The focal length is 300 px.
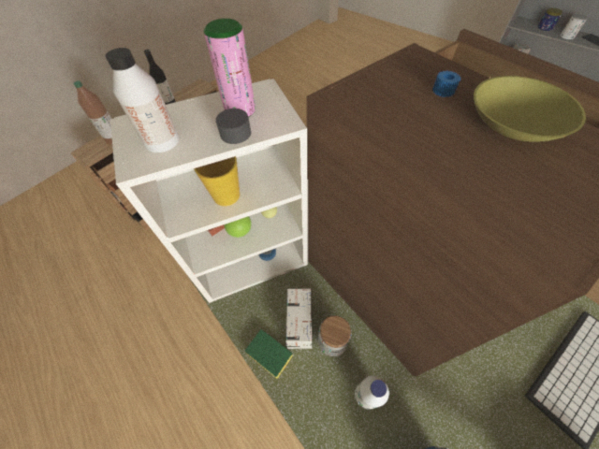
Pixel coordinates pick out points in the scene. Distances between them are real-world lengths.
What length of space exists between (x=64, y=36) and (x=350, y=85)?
85.25 inches

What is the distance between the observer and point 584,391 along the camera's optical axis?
2.242 ft

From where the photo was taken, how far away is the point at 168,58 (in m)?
2.331

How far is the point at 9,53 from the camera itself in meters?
1.648

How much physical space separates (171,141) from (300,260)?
52.5 centimetres

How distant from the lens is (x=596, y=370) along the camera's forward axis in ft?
2.313

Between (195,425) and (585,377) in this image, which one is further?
(195,425)

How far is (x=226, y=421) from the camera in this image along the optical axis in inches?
50.51

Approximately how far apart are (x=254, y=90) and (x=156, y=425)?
141.8 cm

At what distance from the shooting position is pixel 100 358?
4.710 feet

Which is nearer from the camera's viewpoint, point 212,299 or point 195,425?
point 212,299

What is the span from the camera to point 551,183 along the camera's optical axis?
0.355 meters

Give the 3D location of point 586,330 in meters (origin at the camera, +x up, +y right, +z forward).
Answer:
(-0.266, 0.719, 0.756)

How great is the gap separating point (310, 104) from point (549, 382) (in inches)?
32.15

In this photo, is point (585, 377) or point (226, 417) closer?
point (585, 377)

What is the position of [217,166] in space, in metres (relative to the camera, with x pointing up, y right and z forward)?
(0.115, -0.161, 0.592)

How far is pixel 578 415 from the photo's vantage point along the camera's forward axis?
2.161 feet
